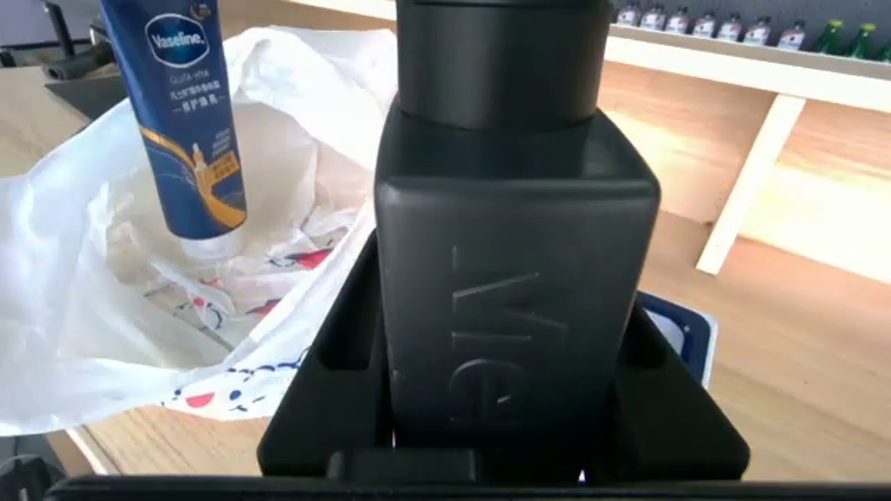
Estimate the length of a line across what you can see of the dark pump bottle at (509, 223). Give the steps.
Actual span ≈ 3.3 cm
Edge pixels: (377, 223), (653, 223)
Span in pixels = 653 − 377 = 276 px
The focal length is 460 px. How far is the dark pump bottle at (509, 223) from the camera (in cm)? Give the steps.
Distance from the camera = focal length × actual span / span in pixels = 460 × 3.3 / 276 = 5.5 cm
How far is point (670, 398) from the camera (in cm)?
7.3
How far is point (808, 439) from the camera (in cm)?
26.6
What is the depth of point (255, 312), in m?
0.313
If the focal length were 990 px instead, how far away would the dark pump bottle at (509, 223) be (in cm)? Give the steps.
Distance from the camera = focal length × actual span / span in pixels = 990 × 3.3 / 276 = 11.8 cm
